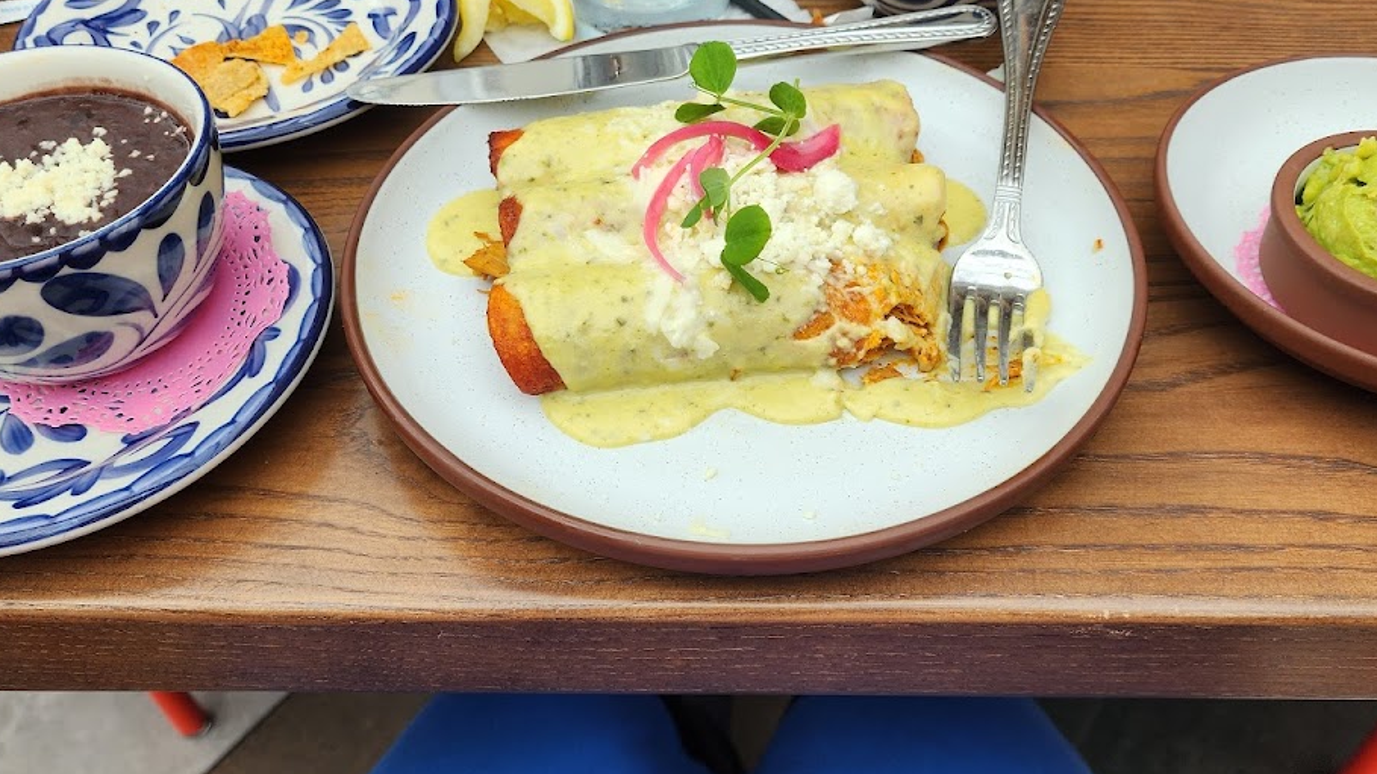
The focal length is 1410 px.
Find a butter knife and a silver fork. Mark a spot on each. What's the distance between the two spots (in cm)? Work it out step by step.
Butter knife: pixel (662, 61), depth ≈ 55.1 cm
Silver fork: pixel (1000, 240), depth ≈ 47.8 cm
Gap in the image plane ≈ 14.0 cm
Depth gap = 55.1 − 47.8 = 7.3 cm
Straight-line distance = √(gap in the image plane² + depth gap²) = √(14.0² + 7.3²) = 15.8 cm
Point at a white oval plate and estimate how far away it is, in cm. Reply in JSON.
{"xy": [738, 453], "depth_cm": 44.4}
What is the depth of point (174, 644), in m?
0.42
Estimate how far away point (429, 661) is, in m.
0.42
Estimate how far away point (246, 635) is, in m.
0.42
